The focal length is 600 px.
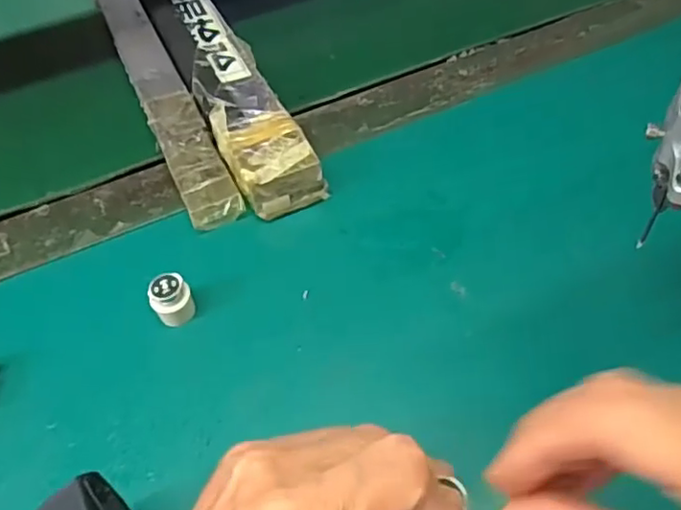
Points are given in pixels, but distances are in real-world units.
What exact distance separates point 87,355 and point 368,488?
208 mm

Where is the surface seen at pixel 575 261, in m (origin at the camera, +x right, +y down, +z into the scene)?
(0.133, 0.003, 0.341)

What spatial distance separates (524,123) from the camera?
403 mm

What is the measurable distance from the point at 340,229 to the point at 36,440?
7.81 inches

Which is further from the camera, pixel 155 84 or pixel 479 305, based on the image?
pixel 155 84

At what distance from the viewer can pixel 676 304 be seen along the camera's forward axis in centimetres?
33.2

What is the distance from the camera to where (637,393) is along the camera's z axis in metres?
0.157

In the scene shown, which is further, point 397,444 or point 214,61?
point 214,61

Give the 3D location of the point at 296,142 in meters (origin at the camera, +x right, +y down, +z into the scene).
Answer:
(-0.028, -0.072, 0.384)

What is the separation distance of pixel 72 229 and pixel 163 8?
215 millimetres

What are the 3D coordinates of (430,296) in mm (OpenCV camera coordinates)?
(51, 24, 345)

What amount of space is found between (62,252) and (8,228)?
0.154 feet

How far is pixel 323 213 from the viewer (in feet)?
1.252

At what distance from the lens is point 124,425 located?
0.307m

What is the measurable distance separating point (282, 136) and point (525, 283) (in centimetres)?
17.5

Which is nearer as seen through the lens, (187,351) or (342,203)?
(187,351)

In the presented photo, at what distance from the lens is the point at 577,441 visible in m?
0.161

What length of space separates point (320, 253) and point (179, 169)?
11.5cm

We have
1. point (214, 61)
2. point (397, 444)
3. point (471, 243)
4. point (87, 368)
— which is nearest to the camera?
point (397, 444)

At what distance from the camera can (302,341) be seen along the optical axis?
331 mm

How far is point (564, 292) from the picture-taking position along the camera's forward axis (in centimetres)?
33.2

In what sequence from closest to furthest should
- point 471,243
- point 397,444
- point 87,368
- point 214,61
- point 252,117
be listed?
point 397,444
point 87,368
point 471,243
point 252,117
point 214,61

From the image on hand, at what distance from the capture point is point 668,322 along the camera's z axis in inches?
12.77
